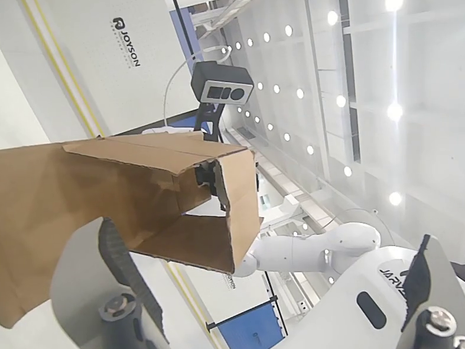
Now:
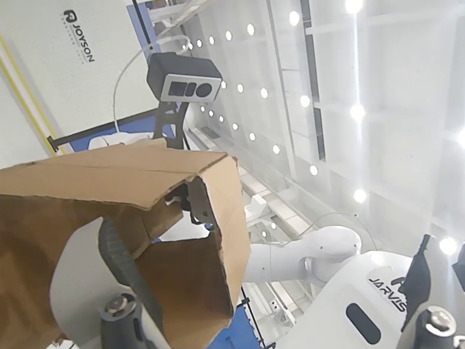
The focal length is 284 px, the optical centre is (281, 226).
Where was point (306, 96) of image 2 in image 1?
[342, 96]
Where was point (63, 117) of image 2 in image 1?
[111, 118]
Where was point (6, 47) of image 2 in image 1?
[61, 52]
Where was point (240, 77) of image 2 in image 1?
[277, 78]
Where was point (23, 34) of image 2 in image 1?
[77, 40]
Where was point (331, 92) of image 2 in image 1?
[368, 92]
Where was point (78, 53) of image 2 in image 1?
[126, 58]
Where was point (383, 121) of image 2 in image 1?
[421, 121]
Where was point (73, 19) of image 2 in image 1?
[121, 26]
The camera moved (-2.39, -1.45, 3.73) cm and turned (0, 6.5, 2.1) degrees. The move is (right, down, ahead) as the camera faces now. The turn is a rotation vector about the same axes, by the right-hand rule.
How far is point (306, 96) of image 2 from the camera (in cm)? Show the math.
In image 1: (342, 96)
Lens distortion: small
With the camera's turn undone = (342, 96) rotated by (0, -6.5, -2.1) degrees = (304, 97)
Shift in x = 304 - 306 = -2 px, too small to triangulate
Depth by eye ≈ 553.9 cm
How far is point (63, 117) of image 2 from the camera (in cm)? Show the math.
In image 1: (111, 118)
Lens distortion: too large to triangulate
Depth by eye ≈ 245.7 cm
